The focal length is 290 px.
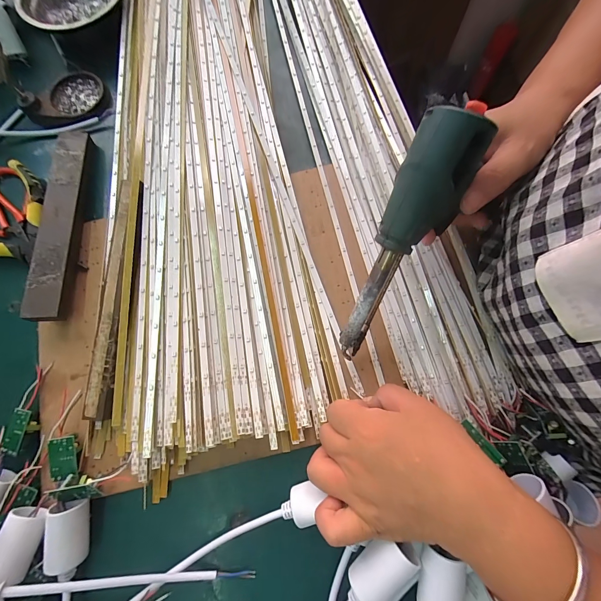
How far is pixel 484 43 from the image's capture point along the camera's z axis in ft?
2.752

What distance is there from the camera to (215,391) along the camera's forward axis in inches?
9.33

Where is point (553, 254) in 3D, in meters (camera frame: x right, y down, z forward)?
(0.149, -0.027, 0.172)

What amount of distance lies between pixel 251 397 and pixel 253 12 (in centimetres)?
43.7

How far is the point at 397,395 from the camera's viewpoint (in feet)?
0.728

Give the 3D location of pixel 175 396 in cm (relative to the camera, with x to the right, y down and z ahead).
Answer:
(-9.8, 7.5, 23.0)

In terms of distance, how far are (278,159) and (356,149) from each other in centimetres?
8.2

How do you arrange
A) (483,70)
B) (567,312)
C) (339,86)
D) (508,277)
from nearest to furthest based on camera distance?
(567,312), (508,277), (339,86), (483,70)

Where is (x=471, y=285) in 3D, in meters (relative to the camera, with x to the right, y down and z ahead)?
(0.155, -0.013, 0.266)

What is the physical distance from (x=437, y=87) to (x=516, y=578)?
3.963 feet

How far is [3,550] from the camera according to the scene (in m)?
0.211

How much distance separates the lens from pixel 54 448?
24.2 cm

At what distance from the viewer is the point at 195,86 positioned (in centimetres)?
30.7

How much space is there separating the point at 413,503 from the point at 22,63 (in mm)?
602

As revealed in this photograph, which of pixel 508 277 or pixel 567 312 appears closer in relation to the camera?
pixel 567 312

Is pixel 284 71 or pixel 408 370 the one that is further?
pixel 284 71

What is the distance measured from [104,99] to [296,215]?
28.1 cm

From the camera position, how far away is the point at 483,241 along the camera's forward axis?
271 mm

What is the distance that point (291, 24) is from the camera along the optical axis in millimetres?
342

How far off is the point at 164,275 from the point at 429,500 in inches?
10.15

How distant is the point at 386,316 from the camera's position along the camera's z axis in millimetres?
272

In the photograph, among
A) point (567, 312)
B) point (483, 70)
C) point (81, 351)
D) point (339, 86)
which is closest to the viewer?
point (567, 312)
